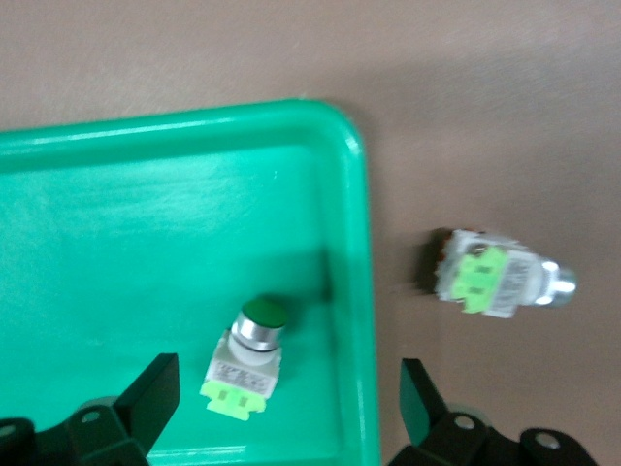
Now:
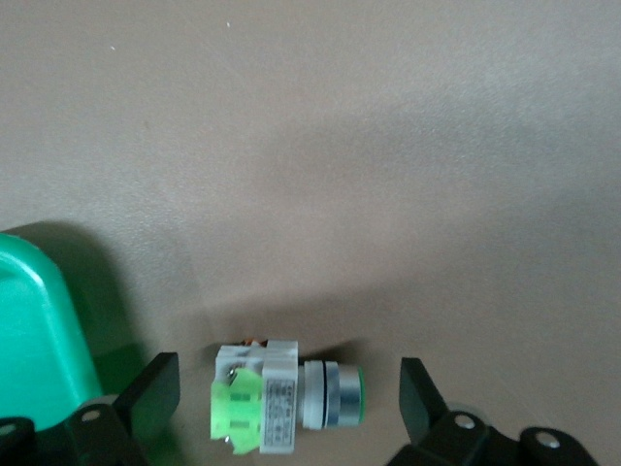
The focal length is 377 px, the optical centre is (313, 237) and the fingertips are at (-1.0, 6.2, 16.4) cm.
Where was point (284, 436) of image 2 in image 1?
[507, 304]
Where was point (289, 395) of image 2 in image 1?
[523, 273]
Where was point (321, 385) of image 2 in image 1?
[541, 273]
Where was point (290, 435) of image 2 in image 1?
[512, 304]
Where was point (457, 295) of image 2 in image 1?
out of view
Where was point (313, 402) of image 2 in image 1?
[533, 284]
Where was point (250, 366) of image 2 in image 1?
[494, 247]
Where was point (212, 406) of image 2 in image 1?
[460, 273]
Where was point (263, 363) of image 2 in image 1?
[503, 246]
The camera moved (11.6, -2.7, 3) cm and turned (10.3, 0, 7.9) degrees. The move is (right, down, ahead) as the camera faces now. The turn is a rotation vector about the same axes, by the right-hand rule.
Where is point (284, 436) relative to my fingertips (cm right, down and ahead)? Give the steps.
Match in image 1: (507, 304)
Lens distortion: small
Corrected for the turn = (507, 304) rotated by (-10.3, 0, -7.9) degrees = (528, 348)
Parallax in x = 528 - 284 = 244 px
Pixels from centre = 528 - 313 = 215 px
Depth = (focal length * move right - pixels from centre * move ahead) / parallax = (377 * 11.6 - 215 * 3) / 244 = (4373.2 - 645) / 244 = 3728.2 / 244 = 15.3 cm
Right of the camera = (x - centre x) * depth / focal length = (284 - 313) * 15.3 / 377 = -1.2 cm
Down from the camera = (y - centre y) * depth / focal length = (436 - 237) * 15.3 / 377 = 8.1 cm
From the fingertips = (right, down, depth) - fingertips = (-1.2, 8.1, 15.3) - (-1.0, 6.2, 16.4) = (-0.2, 1.9, -1.1) cm
Between the fingers? maybe
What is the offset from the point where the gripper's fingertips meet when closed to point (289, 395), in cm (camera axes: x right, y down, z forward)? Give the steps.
Match in image 1: (523, 273)
Lens distortion: small
Corrected for the turn = (523, 273) rotated by (-10.3, 0, -7.9) degrees = (536, 313)
Parallax in x = 536 - 289 = 247 px
Pixels from centre = 536 - 313 = 223 px
Depth = (focal length * move right - pixels from centre * move ahead) / parallax = (377 * 11.6 - 223 * 3) / 247 = (4373.2 - 669) / 247 = 3704.2 / 247 = 15.0 cm
Right of the camera = (x - centre x) * depth / focal length = (289 - 313) * 15.0 / 377 = -1.0 cm
Down from the camera = (y - centre y) * depth / focal length = (395 - 237) * 15.0 / 377 = 6.3 cm
From the fingertips = (right, down, depth) - fingertips = (-1.0, 6.3, 15.0) - (-1.0, 6.2, 16.4) = (0.0, 0.1, -1.4) cm
Between the fingers? yes
